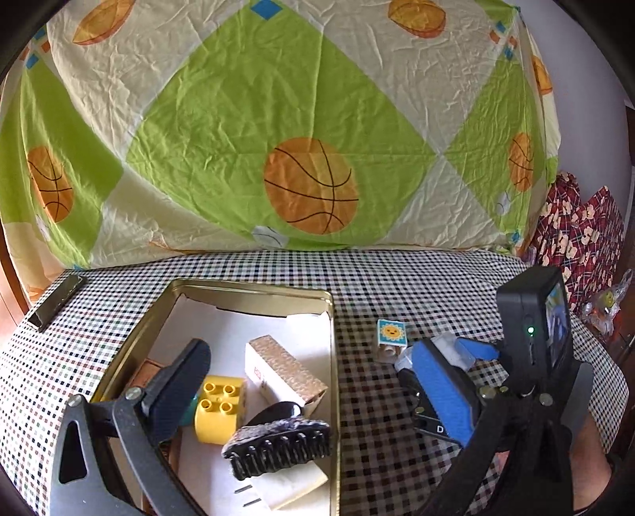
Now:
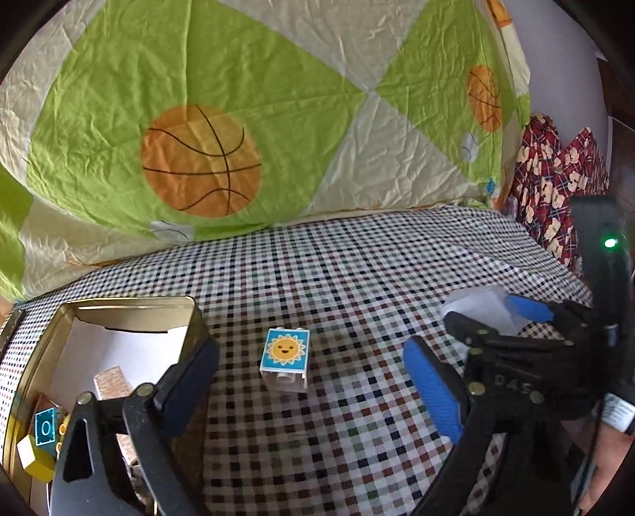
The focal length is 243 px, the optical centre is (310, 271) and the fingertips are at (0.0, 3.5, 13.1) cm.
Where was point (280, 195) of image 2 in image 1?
[366, 226]
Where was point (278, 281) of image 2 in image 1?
[365, 291]
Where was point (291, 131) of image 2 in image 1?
[383, 178]
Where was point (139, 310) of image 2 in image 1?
[268, 297]
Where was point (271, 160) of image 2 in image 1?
[365, 198]
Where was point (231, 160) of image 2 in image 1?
[337, 192]
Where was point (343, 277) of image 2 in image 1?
[410, 294]
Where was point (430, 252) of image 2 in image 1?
[467, 284]
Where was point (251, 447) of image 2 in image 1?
[366, 398]
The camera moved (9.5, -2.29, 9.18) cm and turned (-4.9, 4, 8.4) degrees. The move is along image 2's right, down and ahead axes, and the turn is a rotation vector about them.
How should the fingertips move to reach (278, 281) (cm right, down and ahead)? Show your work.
Match in image 1: (365, 291)
Lens distortion: small
Without the rotation = (365, 291) rotated by (4.9, -4, -8.4) degrees = (348, 263)
Shift in x = 348 - 278 = 70 px
Pixels from centre = 348 - 310 = 38 px
Depth = (focal length · move right - pixels from centre · move ahead) / shift = (243 · 9.5 - 38 · 9.18) / 70 = (2308.5 - 348.84) / 70 = 1959.66 / 70 = 28.0 cm
Right of the camera = (x - centre x) · depth / focal length = (278 - 310) · 28.0 / 243 = -3.7 cm
Down from the camera = (y - centre y) · depth / focal length = (281 - 271) · 28.0 / 243 = 1.2 cm
Offset = (right, down, depth) - fingertips = (-3.7, 1.2, 28.0) - (0.0, 3.5, 13.1) = (-3.7, -2.3, 14.9) cm
Between the fingers? no
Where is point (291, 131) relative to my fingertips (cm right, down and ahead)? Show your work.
Match in image 1: (383, 178)
Lens distortion: too large to triangulate
Estimated depth ≈ 27.3 cm
Right of the camera ≈ -2.4 cm
Down from the camera ≈ -17.9 cm
Offset = (right, down, depth) - fingertips = (-2.4, -17.9, 27.3) - (0.0, 3.5, 13.1) = (-2.4, -21.4, 14.2) cm
Between the fingers? no
